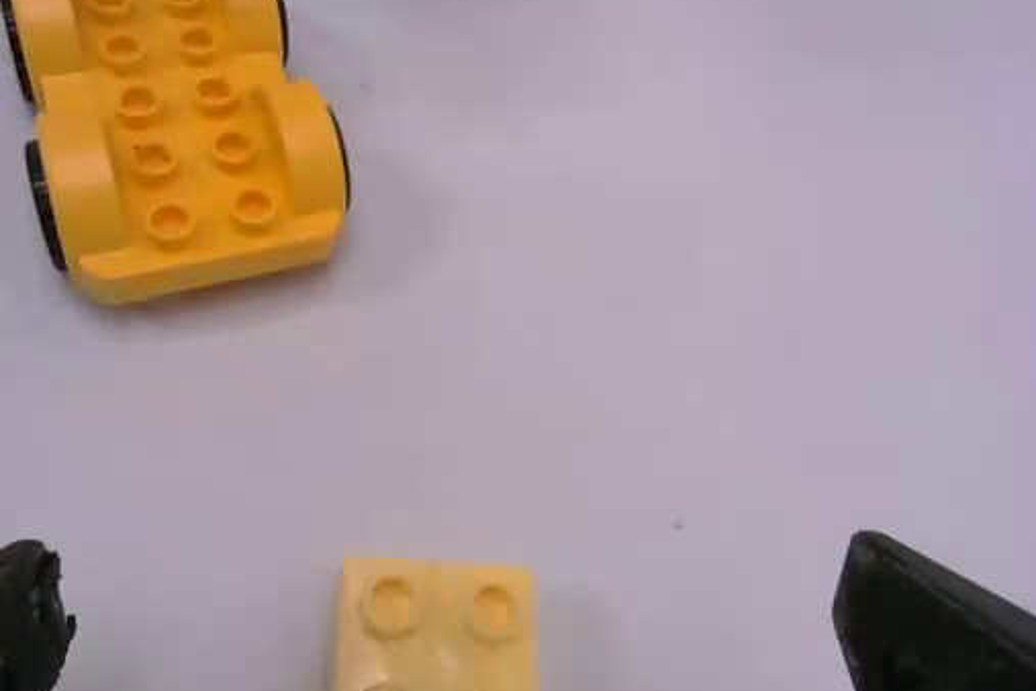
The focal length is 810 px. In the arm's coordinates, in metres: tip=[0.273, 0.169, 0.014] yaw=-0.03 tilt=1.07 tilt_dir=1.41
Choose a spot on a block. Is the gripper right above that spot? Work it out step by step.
Block: pixel (434, 673)
Spot straight below the gripper: (401, 643)
Gap right in the image: about 0.005 m
Gap up in the image: about -0.005 m
Image right, in the arm's axes = (cos(yaw), sin(yaw)) = (cos(-0.03), sin(-0.03)) = (1.000, -0.030)
Image up, in the arm's axes = (-sin(yaw), cos(yaw)) = (0.030, 1.000)
Move = gap right * image right + gap up * image up = 0.005 * (1.000, -0.030) + (-0.005) * (0.030, 1.000) = (0.005, -0.005) m
New position = tip + move = (0.273, 0.169) + (0.005, -0.005) = (0.278, 0.164) m
Length of the move = sqrt(0.005^2 + (-0.005)^2) = 0.007 m
Lined up (within 0.02 m)? 0.007 < 0.02, so yes
